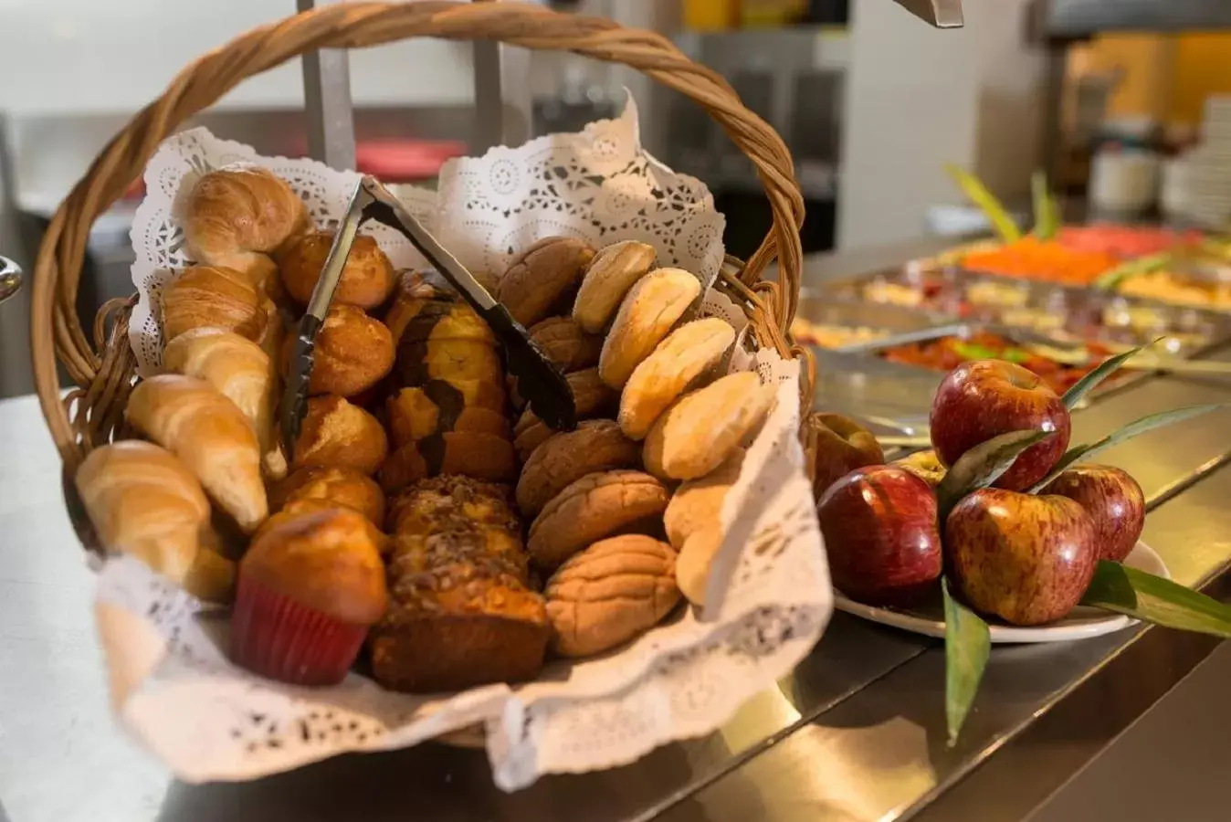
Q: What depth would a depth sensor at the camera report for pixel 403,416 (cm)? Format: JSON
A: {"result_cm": 96.1}
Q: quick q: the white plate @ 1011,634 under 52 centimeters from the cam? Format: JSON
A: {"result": false}
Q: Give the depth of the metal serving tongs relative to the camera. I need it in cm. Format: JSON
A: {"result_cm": 94.0}
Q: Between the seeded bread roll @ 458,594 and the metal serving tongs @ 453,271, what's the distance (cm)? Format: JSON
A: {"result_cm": 21.5}
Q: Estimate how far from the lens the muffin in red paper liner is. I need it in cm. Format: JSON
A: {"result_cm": 77.8}
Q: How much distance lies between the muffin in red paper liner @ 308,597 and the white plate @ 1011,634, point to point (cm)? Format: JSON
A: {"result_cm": 36.5}
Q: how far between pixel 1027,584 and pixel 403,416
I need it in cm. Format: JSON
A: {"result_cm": 35.4}
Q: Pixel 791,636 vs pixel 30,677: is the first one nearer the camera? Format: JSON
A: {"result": true}
